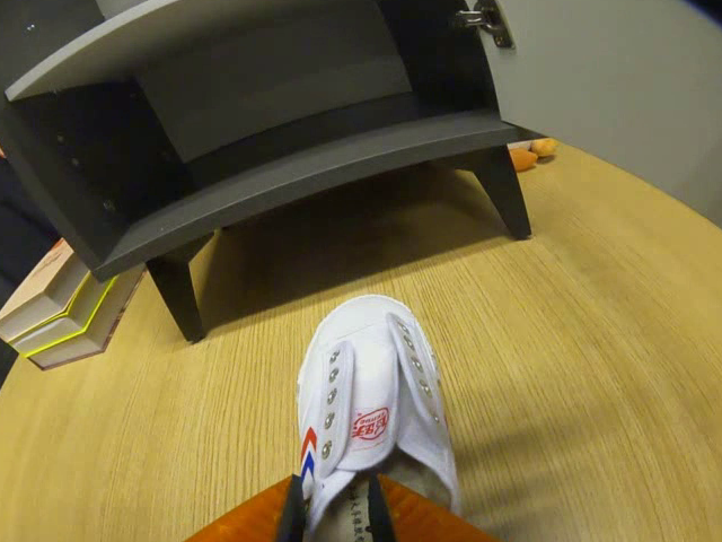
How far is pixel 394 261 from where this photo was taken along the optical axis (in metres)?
0.296

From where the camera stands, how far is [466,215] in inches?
12.81

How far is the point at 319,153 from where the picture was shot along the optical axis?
0.854ft

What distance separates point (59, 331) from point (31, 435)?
0.144 m

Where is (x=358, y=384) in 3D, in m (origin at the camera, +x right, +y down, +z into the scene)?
(-0.001, 0.050, 0.137)

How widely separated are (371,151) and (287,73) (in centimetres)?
27.2

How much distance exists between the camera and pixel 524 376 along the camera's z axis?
0.601 ft

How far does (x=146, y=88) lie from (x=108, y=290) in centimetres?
29.6

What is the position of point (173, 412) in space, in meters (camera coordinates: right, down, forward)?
(-0.138, 0.114, 0.226)

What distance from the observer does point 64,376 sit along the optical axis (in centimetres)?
30.9

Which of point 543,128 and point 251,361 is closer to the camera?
point 543,128

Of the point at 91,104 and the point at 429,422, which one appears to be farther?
the point at 91,104

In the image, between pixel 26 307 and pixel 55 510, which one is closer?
pixel 55 510

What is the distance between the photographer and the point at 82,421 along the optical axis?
24.2 centimetres

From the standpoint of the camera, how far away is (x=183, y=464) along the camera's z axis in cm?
18.6

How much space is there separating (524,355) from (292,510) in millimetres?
157

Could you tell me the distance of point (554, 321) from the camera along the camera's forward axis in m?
0.208
